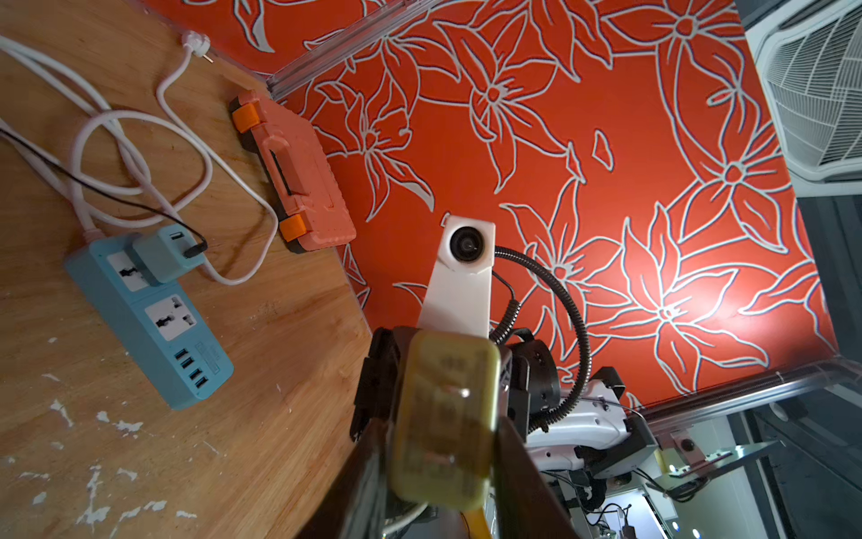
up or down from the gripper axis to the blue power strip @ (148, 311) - down
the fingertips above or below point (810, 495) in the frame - above
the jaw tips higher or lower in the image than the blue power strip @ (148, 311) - lower
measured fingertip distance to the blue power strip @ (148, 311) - 0.310 m
